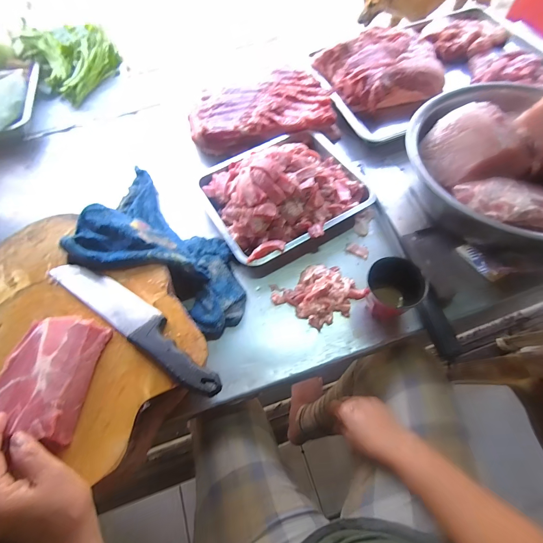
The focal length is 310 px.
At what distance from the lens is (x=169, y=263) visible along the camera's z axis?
18.52 inches

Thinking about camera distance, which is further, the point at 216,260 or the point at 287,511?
the point at 216,260

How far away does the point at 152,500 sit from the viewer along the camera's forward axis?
0.886 m

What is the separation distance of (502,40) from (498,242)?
71.2 cm

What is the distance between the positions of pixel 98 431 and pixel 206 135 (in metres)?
0.584

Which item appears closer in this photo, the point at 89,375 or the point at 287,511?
the point at 89,375

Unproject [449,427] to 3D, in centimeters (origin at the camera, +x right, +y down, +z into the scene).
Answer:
(25.9, 22.8, 44.5)

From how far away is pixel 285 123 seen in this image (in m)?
0.672

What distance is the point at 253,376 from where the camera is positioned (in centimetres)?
47.5

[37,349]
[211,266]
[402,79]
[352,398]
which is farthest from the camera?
[402,79]

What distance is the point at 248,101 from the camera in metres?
0.702

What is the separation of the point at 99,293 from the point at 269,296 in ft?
0.869

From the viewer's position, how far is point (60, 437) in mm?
334

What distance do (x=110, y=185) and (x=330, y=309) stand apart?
0.592 metres

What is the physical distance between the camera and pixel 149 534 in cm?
85.2

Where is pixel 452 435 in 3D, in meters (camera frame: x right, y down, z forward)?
(0.261, 0.238, 0.441)

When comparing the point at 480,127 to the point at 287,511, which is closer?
the point at 287,511

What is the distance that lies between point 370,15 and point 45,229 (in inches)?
77.75

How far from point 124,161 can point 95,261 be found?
0.414m

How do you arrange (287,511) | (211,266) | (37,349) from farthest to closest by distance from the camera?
(211,266) → (287,511) → (37,349)

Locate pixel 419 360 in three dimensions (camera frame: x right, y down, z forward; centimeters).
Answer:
(23.9, 14.4, 49.4)

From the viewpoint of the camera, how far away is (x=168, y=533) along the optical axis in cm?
85.9

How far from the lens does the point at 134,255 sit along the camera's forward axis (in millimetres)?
465
